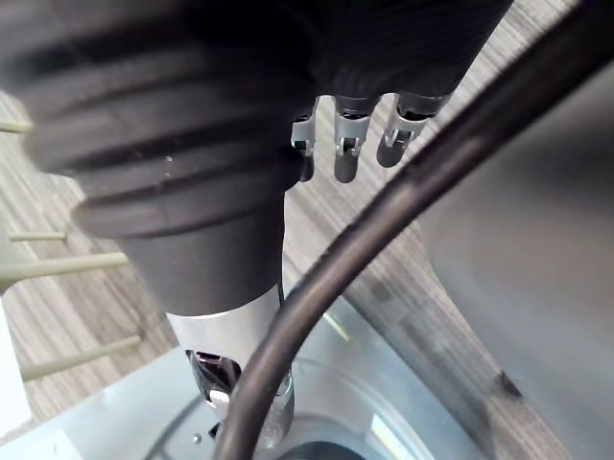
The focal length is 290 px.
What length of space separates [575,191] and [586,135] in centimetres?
1.8

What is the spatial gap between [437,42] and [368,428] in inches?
16.78

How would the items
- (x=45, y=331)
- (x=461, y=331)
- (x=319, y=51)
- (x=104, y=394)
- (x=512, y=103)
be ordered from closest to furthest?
(x=512, y=103) < (x=319, y=51) < (x=104, y=394) < (x=461, y=331) < (x=45, y=331)

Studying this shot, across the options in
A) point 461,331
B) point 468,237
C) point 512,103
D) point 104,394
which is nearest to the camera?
point 512,103

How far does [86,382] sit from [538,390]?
125.0cm

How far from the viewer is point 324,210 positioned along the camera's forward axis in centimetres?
63.6

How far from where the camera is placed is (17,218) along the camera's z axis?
102.7 centimetres

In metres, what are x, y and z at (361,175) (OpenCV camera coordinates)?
(0.130, -0.134, 0.601)

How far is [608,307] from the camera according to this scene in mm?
89

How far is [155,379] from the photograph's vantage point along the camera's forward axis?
23.6 cm

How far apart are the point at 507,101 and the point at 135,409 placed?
26.6 cm

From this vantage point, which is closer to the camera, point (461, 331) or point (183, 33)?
point (183, 33)

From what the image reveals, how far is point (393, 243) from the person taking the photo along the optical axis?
587 mm

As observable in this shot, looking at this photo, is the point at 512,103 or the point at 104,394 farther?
the point at 104,394

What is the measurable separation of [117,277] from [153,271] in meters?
0.973

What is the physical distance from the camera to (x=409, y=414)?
46.2cm

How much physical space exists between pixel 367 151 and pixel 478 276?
0.491m

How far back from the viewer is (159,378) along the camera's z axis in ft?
0.785

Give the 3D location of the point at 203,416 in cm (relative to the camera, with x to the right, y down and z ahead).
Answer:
(-7.8, 14.5, 24.0)

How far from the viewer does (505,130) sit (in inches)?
1.35

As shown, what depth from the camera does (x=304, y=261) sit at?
66.2 cm

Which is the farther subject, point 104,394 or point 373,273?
point 373,273

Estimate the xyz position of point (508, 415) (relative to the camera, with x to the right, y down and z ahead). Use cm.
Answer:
(39.5, 32.8, 54.0)
